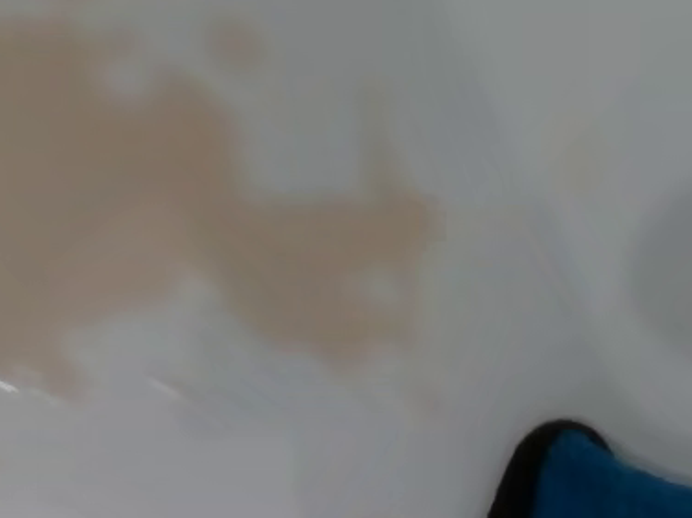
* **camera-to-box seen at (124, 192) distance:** Not visible.
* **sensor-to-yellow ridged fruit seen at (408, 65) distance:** Not in frame.
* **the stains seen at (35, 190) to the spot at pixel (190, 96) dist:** 3.2 centimeters.
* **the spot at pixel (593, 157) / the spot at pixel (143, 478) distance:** 9.9 centimeters.
